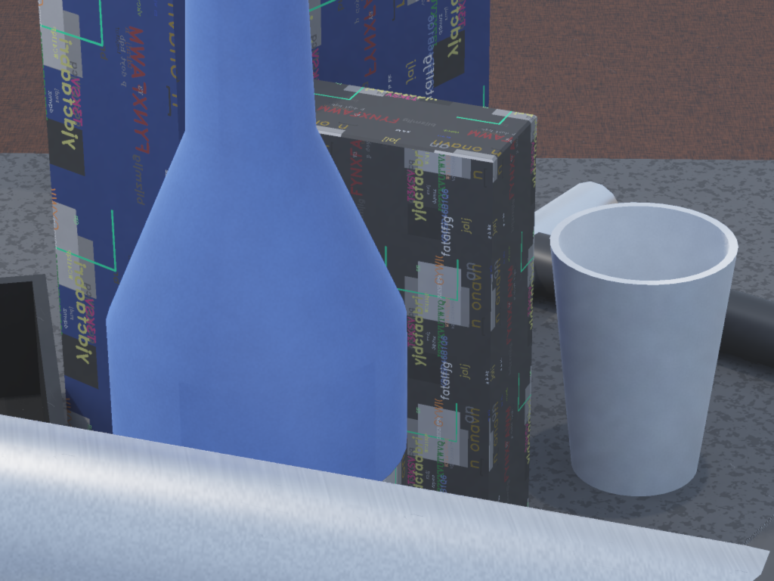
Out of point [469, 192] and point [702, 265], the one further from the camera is point [702, 265].
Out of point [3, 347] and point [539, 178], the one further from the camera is point [539, 178].
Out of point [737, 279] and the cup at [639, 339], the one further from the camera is point [737, 279].
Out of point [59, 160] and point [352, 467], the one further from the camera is point [59, 160].
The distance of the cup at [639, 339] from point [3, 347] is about 24.8 cm.
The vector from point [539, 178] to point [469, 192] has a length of 38.6 cm.
